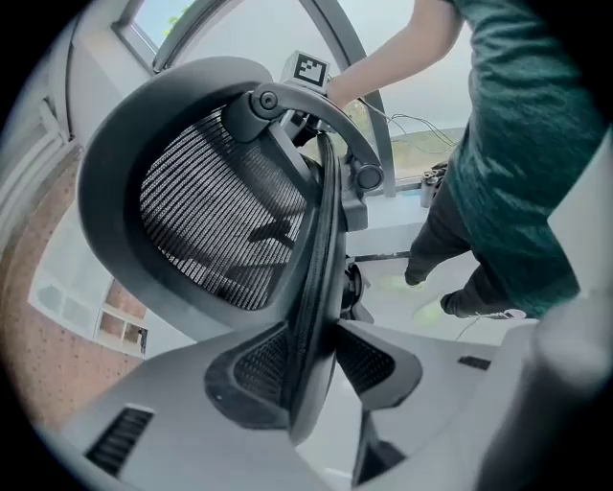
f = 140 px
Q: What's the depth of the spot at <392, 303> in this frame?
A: Roughly 83.4 centimetres from the viewpoint.
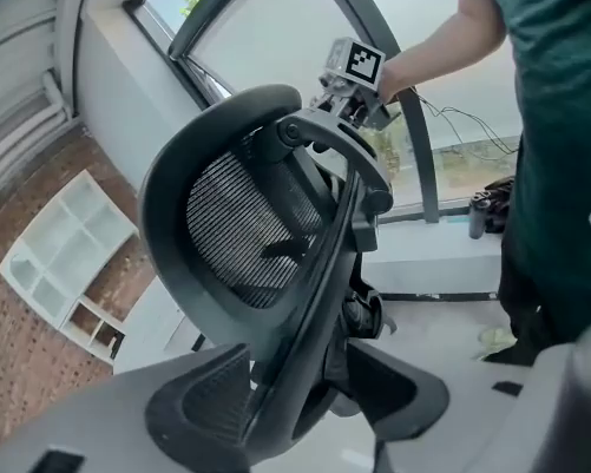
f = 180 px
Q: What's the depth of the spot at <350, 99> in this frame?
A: Roughly 24.9 centimetres from the viewpoint.
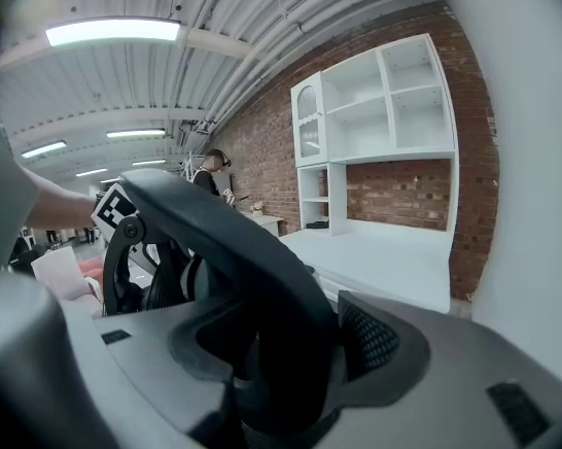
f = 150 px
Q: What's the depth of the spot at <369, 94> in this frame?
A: Roughly 75.7 centimetres from the viewpoint.
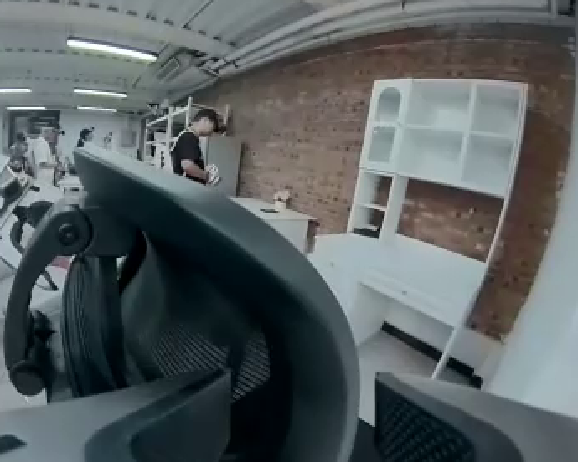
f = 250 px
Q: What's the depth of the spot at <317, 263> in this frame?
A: Roughly 165.7 centimetres from the viewpoint.
